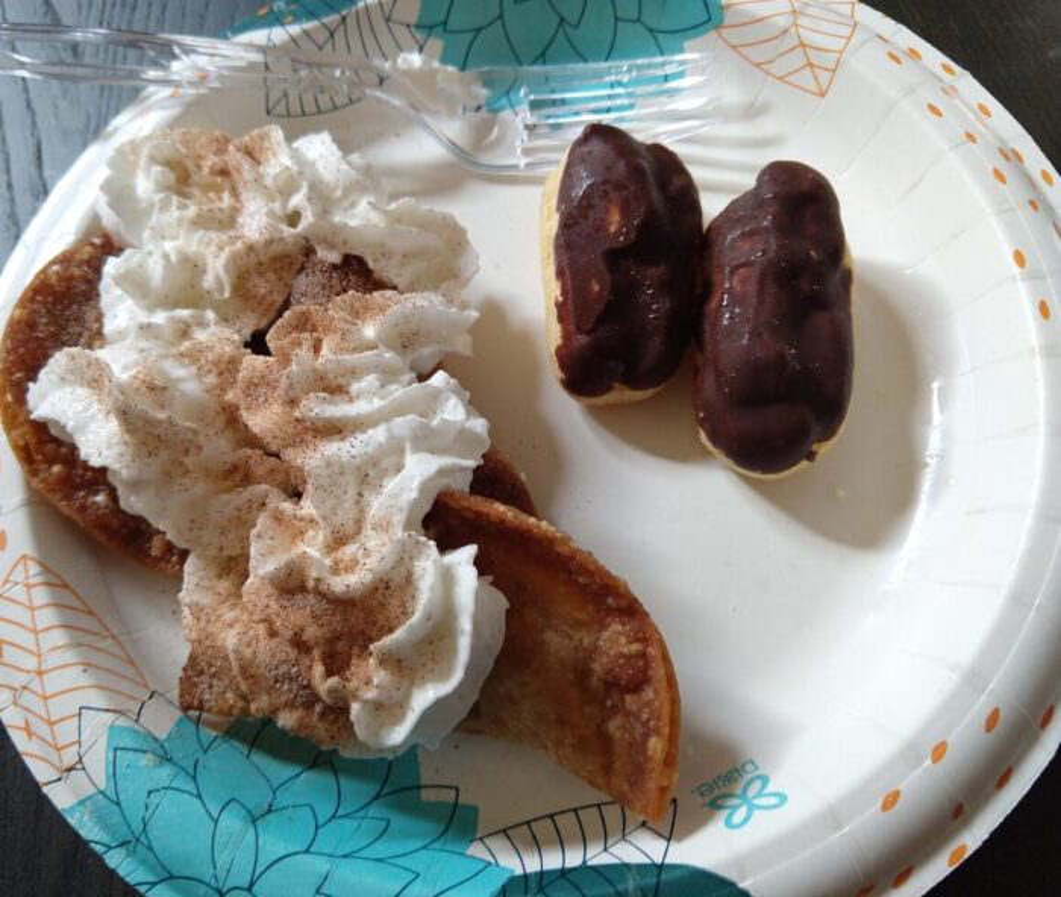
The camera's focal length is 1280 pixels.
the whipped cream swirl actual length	13.9 cm
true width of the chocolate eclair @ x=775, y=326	3.1 cm
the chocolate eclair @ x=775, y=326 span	6.6 cm
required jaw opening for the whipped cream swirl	8.2 cm
